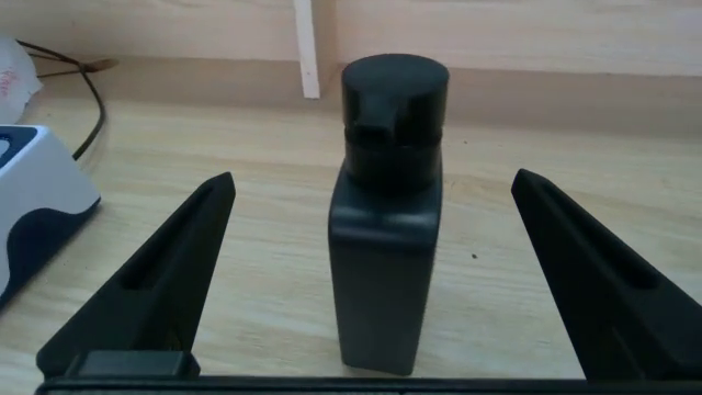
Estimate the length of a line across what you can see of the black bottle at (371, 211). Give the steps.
Actual span ≈ 3.3 cm
Edge pixels: (330, 207), (438, 218)
Apparent span = √((438 − 330)² + (218 − 207)²) = 109 px
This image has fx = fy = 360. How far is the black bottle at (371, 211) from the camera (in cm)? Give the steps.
Distance = focal length × actual span ÷ apparent span = 360 × 3.3 ÷ 109 = 10.9 cm
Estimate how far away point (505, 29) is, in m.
0.406
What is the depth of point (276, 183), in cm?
29.5
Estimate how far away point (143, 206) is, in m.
0.284
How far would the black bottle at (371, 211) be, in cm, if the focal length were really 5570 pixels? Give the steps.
Distance = focal length × actual span ÷ apparent span = 5570 × 3.3 ÷ 109 = 168.6 cm
